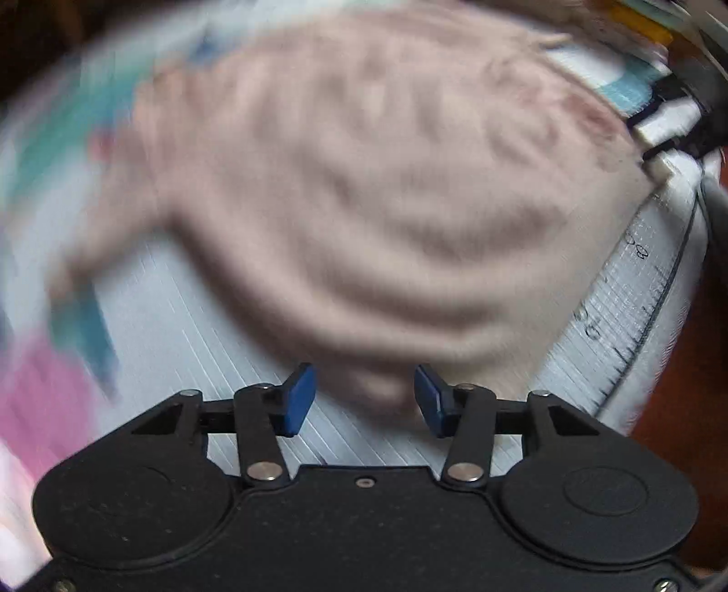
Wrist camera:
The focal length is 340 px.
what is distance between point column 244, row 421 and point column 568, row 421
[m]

0.086

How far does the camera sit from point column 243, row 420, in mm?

79

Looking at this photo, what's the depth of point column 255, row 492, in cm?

5.3

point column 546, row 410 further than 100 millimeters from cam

no

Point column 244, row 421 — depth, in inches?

3.1

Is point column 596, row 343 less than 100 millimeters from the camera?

no

